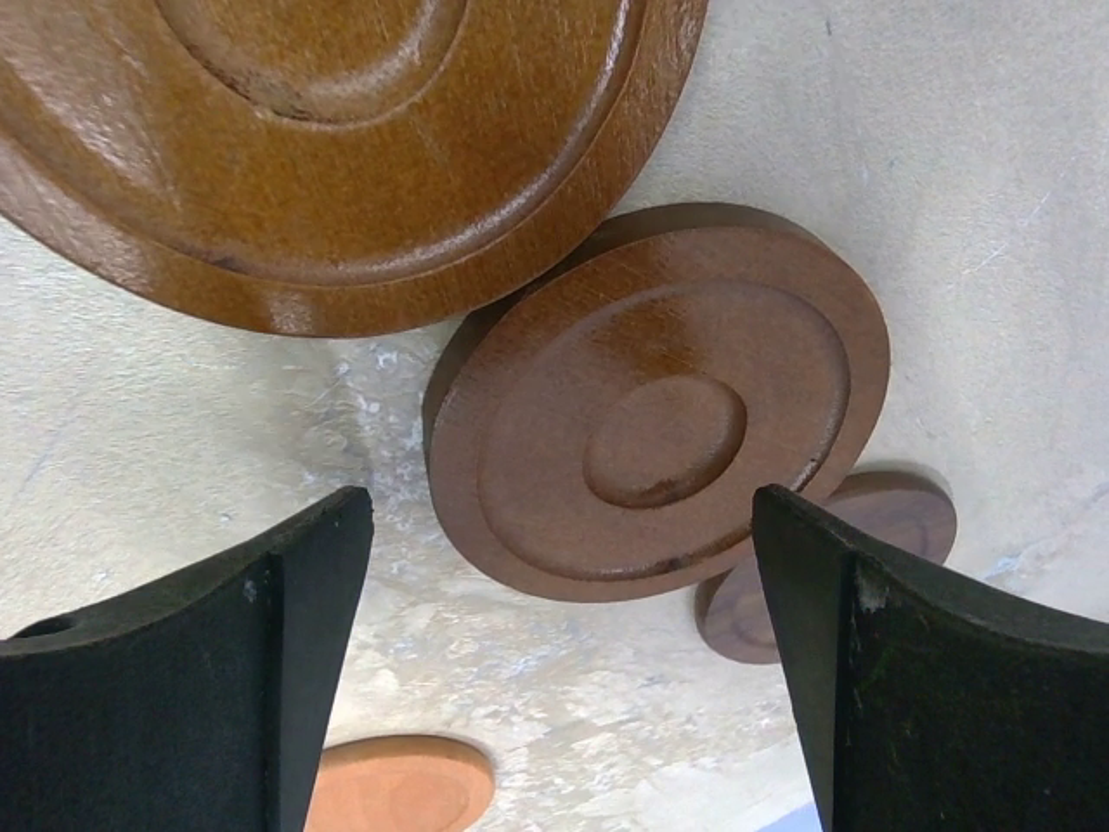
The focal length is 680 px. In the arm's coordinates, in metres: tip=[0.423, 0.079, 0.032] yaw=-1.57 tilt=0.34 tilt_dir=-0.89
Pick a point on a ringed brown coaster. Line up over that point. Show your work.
Ringed brown coaster: pixel (699, 363)
Spot straight below the gripper: (551, 473)
Offset right in the picture ≈ 0.032 m
Offset up in the picture ≈ 0.026 m
Picture right, in the arm's axes = (cos(yaw), sin(yaw)) = (cos(-1.57), sin(-1.57)) = (0.001, -1.000)
Picture up, in the arm's axes = (-sin(yaw), cos(yaw)) = (1.000, 0.001)
Move = offset right * picture right + offset up * picture up = 0.032 * (0.001, -1.000) + 0.026 * (1.000, 0.001) = (0.026, -0.032) m
Goal = tip + move = (0.423, 0.079) + (0.026, -0.032) = (0.449, 0.047) m
Length of the move = sqrt(0.026^2 + (-0.032)^2) = 0.041 m
Lined up before moving (within 0.02 m)? 0.041 >= 0.02, so no
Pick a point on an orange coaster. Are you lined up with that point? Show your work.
Orange coaster: pixel (387, 784)
Spot straight below the gripper: (551, 473)
Offset right in the picture ≈ -0.060 m
Offset up in the picture ≈ -0.137 m
Picture right, in the arm's axes = (cos(yaw), sin(yaw)) = (cos(-1.57), sin(-1.57)) = (0.001, -1.000)
Picture up, in the arm's axes = (-sin(yaw), cos(yaw)) = (1.000, 0.001)
Move = offset right * picture right + offset up * picture up = -0.060 * (0.001, -1.000) + (-0.137) * (1.000, 0.001) = (-0.137, 0.060) m
Goal = tip + move = (0.423, 0.079) + (-0.137, 0.060) = (0.286, 0.139) m
Length of the move = sqrt((-0.137)^2 + 0.060^2) = 0.150 m
Lined up (within 0.02 m)? 0.150 >= 0.02, so no
